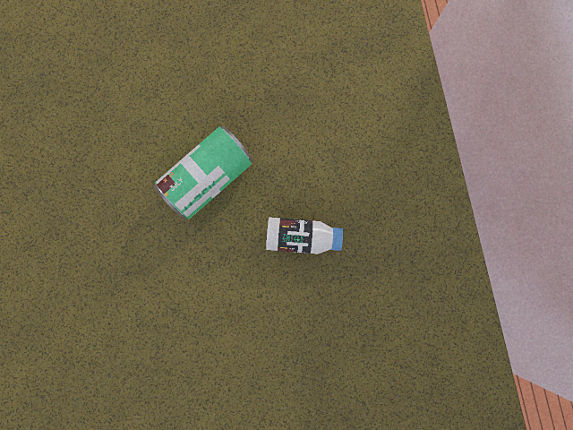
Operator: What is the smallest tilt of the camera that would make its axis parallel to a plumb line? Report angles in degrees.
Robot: 6
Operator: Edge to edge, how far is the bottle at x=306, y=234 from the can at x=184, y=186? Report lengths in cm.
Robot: 6.9
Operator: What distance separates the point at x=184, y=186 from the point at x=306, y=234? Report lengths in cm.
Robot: 16.8
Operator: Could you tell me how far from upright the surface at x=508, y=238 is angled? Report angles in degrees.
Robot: 0
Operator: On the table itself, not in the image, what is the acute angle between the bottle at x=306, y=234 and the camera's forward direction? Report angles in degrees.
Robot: 85
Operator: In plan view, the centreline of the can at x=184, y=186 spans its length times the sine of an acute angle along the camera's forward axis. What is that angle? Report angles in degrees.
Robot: 42
